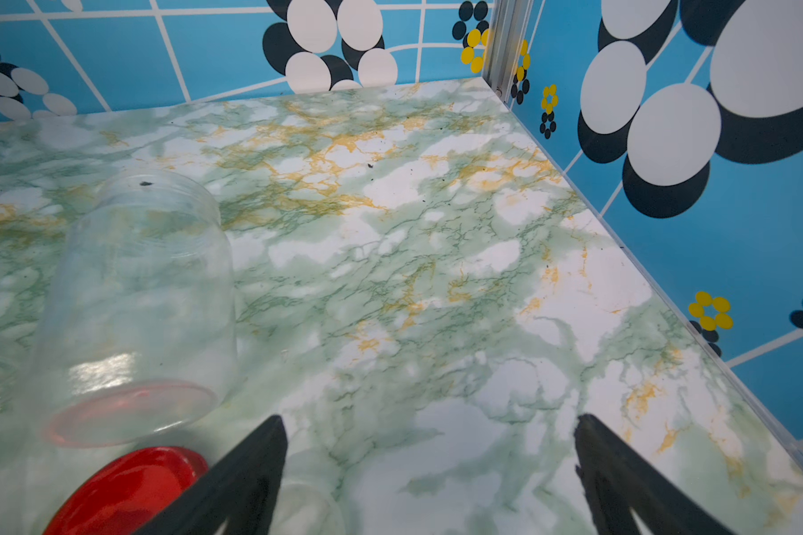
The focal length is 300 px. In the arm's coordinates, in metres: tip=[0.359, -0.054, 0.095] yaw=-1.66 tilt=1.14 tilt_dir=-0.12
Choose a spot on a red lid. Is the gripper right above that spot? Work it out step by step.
Red lid: at (143, 480)
Going straight down, the gripper lands at: (413, 467)
Error right in the picture ≈ -0.129 m
Error up in the picture ≈ -0.008 m
Picture right, in the arm's axes = (cos(yaw), sin(yaw)) = (cos(-1.66), sin(-1.66)) = (-0.089, -0.996)
Picture up, in the arm's axes = (-sin(yaw), cos(yaw)) = (0.996, -0.089)
Move = error right × picture right + error up × picture up = -0.129 × (-0.089, -0.996) + (-0.008) × (0.996, -0.089) = (0.004, 0.129) m
Target = tip + move = (0.359, -0.054) + (0.004, 0.129) = (0.363, 0.075) m
Length of the move = √(0.004² + 0.129²) = 0.129 m
Lined up (within 0.02 m)? 0.129 ≥ 0.02, so no
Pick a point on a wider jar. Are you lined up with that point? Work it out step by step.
Wider jar: at (131, 368)
Going straight down, the gripper lands at: (413, 467)
Error right in the picture ≈ -0.126 m
Error up in the picture ≈ 0.026 m
Picture right, in the arm's axes = (cos(yaw), sin(yaw)) = (cos(-1.66), sin(-1.66)) = (-0.089, -0.996)
Picture up, in the arm's axes = (-sin(yaw), cos(yaw)) = (0.996, -0.089)
Move = error right × picture right + error up × picture up = -0.126 × (-0.089, -0.996) + 0.026 × (0.996, -0.089) = (0.037, 0.123) m
Target = tip + move = (0.359, -0.054) + (0.037, 0.123) = (0.396, 0.069) m
Length of the move = √(0.037² + 0.123²) = 0.128 m
Lined up (within 0.02 m)? 0.128 ≥ 0.02, so no
